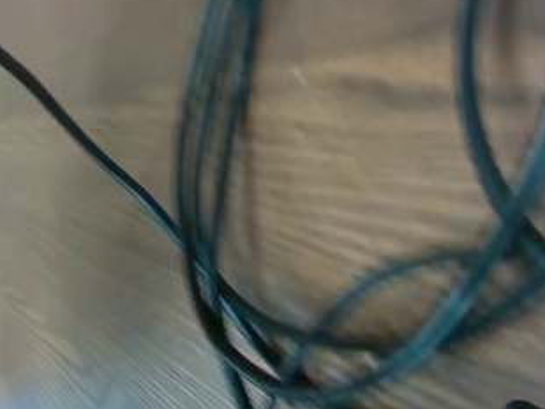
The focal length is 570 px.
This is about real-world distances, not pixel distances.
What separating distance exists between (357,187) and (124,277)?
179 millimetres

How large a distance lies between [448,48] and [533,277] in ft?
0.185

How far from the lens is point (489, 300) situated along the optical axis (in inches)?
5.22

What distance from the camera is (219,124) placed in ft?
0.727

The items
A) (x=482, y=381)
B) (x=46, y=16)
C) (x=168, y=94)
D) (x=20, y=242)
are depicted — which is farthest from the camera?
(x=20, y=242)

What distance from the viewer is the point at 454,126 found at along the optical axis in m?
0.140

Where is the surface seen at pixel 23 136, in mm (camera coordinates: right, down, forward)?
(-217, -59, 480)

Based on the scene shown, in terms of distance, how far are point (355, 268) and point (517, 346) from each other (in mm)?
50

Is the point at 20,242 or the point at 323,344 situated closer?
the point at 323,344

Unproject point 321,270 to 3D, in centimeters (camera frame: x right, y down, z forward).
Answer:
(1.5, 2.0, 17.7)

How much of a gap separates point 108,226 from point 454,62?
23.0 cm

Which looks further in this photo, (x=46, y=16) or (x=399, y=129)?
(x=46, y=16)

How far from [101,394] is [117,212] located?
4.57 inches

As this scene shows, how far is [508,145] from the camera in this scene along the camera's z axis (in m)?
0.129

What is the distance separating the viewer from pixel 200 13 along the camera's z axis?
23.4cm

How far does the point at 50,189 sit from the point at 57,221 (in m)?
0.028

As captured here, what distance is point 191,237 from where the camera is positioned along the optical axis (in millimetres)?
232

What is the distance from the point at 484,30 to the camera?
0.133 meters

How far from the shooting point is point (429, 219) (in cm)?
14.6

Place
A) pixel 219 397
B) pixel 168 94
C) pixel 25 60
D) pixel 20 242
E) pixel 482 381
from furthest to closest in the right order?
pixel 20 242 → pixel 25 60 → pixel 168 94 → pixel 219 397 → pixel 482 381

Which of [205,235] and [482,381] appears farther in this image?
[205,235]

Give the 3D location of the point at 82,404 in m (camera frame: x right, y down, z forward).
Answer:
(-0.128, 0.134, 0.369)

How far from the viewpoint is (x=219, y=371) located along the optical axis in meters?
0.226
